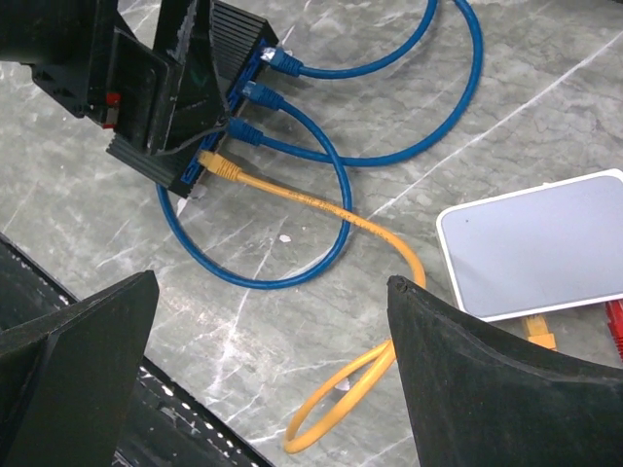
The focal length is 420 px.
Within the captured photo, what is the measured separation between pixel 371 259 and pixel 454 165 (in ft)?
0.269

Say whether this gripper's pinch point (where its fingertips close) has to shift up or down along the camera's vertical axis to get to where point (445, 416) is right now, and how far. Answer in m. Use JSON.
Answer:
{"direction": "down", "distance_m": 0.023}

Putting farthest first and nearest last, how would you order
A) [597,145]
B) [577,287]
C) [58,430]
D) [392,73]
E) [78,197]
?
[78,197]
[392,73]
[597,145]
[577,287]
[58,430]

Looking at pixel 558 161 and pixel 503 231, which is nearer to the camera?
pixel 503 231

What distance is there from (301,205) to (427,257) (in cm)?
9.3

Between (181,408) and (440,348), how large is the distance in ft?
0.844

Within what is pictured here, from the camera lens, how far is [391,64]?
0.991ft

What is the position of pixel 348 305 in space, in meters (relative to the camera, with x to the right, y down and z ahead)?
(0.025, 0.048, 0.287)

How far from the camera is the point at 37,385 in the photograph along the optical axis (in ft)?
0.251

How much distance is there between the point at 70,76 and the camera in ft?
0.662

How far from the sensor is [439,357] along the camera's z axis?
99mm

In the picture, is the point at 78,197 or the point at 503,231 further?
the point at 78,197

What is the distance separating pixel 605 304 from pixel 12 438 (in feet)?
0.905

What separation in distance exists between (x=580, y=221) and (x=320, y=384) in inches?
7.23

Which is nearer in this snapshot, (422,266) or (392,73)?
(422,266)

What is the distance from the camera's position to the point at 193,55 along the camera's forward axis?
8.51 inches

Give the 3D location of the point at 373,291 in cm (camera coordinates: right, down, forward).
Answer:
(4.1, 3.9, 28.5)

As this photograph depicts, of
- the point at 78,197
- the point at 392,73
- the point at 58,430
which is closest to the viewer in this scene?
the point at 58,430

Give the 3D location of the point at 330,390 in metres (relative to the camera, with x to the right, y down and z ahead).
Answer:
(0.012, 0.104, 0.281)

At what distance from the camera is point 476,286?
0.246m

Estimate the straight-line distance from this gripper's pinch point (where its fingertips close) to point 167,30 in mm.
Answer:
133

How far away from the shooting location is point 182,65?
0.647 ft

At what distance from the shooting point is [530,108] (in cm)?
27.9

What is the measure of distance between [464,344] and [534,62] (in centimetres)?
26.2

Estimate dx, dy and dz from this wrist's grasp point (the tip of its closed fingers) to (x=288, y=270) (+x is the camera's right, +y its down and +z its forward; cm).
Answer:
(-0.1, 0.8, 15.0)

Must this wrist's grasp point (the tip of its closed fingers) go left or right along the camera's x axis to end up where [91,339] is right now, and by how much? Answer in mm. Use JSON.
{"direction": "left", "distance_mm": 37}

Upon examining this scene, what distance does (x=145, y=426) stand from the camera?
305 millimetres
